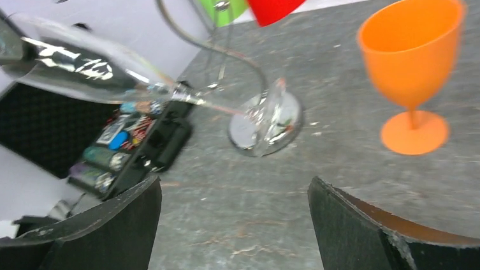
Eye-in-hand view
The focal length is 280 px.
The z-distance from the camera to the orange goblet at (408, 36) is 29.3 cm.
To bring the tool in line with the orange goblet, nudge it right.
